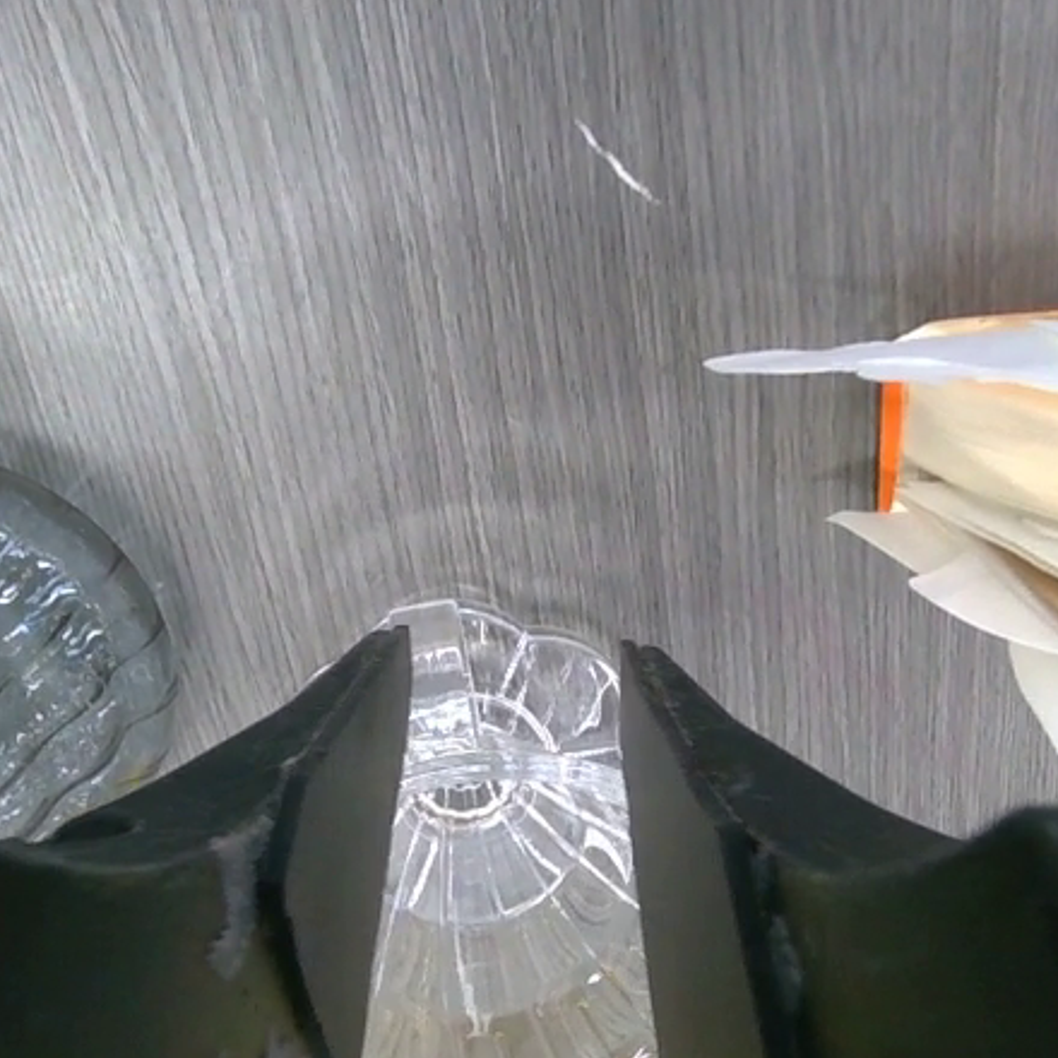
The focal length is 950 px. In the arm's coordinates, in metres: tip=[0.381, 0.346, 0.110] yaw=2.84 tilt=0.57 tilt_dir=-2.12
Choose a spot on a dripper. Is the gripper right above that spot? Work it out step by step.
Dripper: pixel (503, 864)
Spot straight below the gripper: (460, 504)
Offset right in the image: about 0.012 m
Offset up in the image: about -0.112 m
Image right, in the arm's axes = (cos(yaw), sin(yaw)) = (cos(2.84), sin(2.84)) = (-0.955, 0.297)
Image up, in the arm's axes = (-sin(yaw), cos(yaw)) = (-0.297, -0.955)
Move = offset right * image right + offset up * image up = 0.012 * (-0.955, 0.297) + (-0.112) * (-0.297, -0.955) = (0.022, 0.111) m
Goal = tip + move = (0.381, 0.346) + (0.022, 0.111) = (0.403, 0.457) m
Distance to move = sqrt(0.022^2 + 0.111^2) = 0.113 m
Lined up (within 0.02 m)? 0.113 >= 0.02, so no
